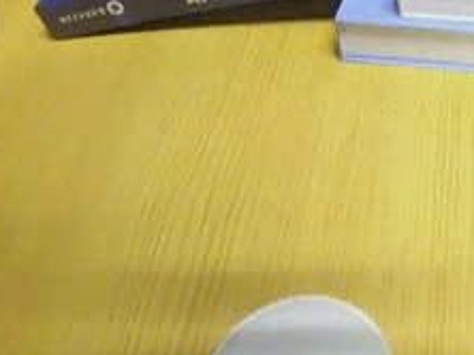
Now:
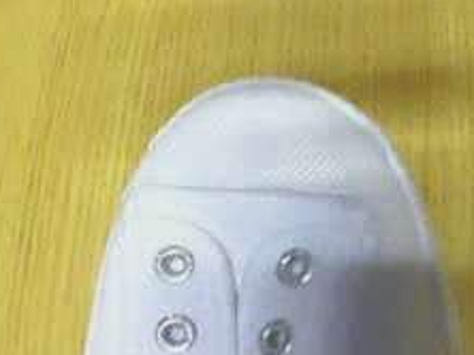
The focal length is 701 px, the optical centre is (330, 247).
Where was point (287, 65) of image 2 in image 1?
out of view
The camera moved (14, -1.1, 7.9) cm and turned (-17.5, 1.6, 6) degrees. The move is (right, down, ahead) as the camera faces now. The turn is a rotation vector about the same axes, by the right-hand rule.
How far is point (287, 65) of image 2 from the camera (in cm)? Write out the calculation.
Match in image 1: out of view, so can't triangulate
Depth by eye: about 22.1 cm
